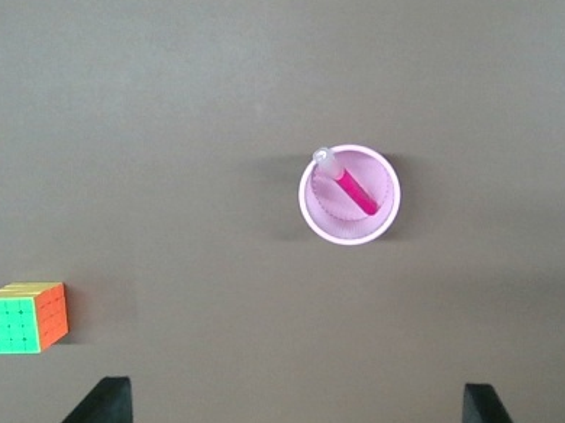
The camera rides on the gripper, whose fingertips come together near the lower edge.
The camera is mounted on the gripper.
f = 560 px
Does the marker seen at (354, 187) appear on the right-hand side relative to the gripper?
yes
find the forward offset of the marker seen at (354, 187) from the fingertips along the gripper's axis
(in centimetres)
37.6
